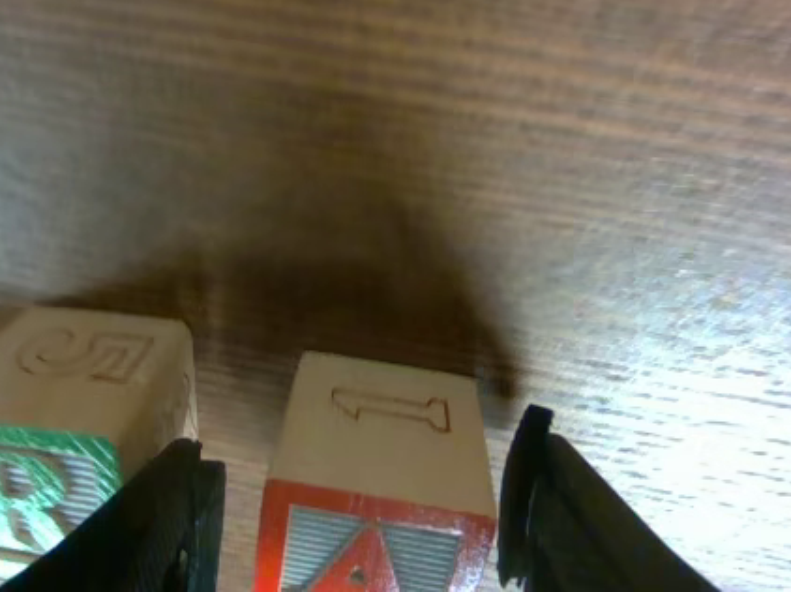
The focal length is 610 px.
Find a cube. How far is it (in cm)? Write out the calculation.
Pixel: (377, 519)
Edge pixels: (271, 471), (490, 482)
Apparent span = √((490 - 271)² + (482 - 471)²) = 219 px
Actual span ≈ 2.9 cm
Depth = focal length × actual span / apparent span = 610 × 2.9 / 219 = 8.1 cm
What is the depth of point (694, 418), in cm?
10.1
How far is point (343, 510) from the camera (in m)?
0.078
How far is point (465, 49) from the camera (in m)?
0.084
